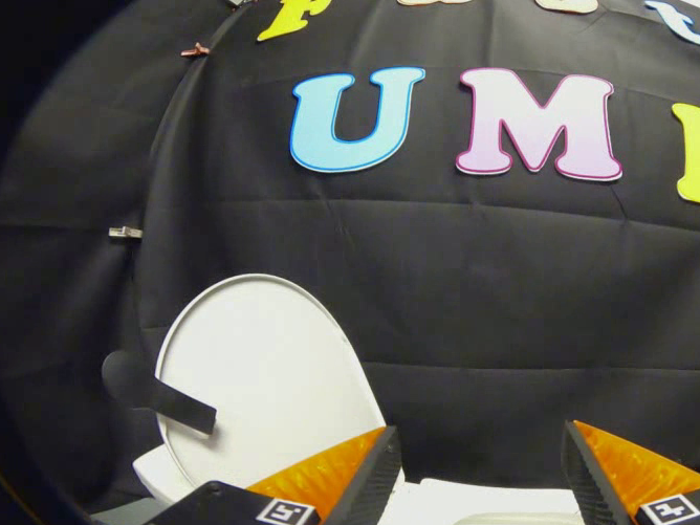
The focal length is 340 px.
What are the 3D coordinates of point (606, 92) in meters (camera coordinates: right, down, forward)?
(0.524, -0.483, 0.538)

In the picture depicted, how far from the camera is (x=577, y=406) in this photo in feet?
1.88

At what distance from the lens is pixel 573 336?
58.1 cm

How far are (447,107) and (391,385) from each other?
71.6 cm

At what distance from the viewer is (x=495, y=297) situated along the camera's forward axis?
2.100 ft

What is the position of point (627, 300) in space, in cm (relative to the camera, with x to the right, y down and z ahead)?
(56.5, 8.4, 53.8)

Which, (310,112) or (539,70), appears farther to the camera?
(310,112)

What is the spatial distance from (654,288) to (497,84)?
0.65m

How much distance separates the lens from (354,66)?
2.486ft

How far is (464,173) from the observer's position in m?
0.66

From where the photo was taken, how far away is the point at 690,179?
469 millimetres

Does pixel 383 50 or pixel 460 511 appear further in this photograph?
pixel 383 50

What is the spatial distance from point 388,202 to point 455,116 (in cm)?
26.4

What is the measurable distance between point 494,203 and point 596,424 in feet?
2.10

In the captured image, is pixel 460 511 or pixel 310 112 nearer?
pixel 460 511

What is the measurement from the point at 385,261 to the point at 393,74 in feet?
1.70

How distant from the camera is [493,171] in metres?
0.64

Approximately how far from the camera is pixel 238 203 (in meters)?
0.84

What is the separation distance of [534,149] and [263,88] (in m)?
0.75

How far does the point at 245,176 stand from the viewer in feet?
2.74

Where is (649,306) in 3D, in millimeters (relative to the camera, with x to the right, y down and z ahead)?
(621, 101, 517)
